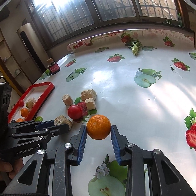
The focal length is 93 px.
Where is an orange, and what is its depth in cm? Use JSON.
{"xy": [98, 126], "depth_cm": 11.2}
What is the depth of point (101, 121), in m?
0.115
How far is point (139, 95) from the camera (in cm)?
19.3
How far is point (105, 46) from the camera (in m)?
0.506
